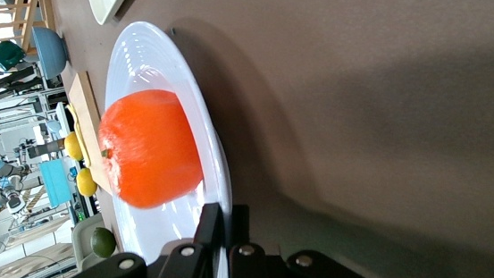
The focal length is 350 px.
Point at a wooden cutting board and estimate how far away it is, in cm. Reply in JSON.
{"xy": [81, 98], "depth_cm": 67.6}
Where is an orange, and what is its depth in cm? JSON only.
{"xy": [153, 166], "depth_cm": 18.3}
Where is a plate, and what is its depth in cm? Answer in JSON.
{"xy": [146, 61], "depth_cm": 21.6}
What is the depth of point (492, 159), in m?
0.086
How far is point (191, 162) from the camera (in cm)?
18.8
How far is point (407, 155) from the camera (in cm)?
10.7
